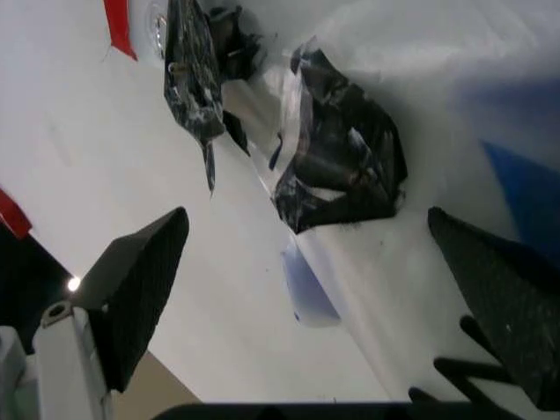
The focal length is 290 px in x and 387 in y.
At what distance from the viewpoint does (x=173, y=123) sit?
241 millimetres

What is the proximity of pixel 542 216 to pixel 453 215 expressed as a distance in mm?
32

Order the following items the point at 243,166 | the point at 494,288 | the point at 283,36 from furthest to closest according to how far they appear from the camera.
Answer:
1. the point at 243,166
2. the point at 283,36
3. the point at 494,288

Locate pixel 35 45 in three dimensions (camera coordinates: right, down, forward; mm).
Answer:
(-263, -133, 298)

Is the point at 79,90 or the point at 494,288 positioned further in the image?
the point at 79,90

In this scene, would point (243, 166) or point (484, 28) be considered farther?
point (243, 166)

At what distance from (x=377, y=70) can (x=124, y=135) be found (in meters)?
0.27

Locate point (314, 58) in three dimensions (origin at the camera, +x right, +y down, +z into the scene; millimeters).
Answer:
(17, -55, 136)

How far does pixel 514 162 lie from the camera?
11.0 centimetres

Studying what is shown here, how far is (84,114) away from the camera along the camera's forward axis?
0.32m

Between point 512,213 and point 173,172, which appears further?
point 173,172

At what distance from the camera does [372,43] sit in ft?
0.41

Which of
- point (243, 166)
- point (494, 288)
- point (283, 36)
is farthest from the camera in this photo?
point (243, 166)

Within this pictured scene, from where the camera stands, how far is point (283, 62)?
14.7 cm

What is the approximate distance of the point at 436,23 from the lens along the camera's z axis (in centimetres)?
11.1

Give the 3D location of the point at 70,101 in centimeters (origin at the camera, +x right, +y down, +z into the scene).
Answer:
(-24.2, -9.4, 32.0)

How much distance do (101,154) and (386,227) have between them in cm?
34.4

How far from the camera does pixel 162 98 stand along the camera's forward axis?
0.23 meters

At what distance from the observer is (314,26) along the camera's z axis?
0.443 feet

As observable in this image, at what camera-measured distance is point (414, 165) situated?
13.5 cm

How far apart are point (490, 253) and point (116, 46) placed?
0.891 feet

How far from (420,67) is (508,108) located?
3.4 centimetres

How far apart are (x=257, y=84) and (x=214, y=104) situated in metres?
0.03
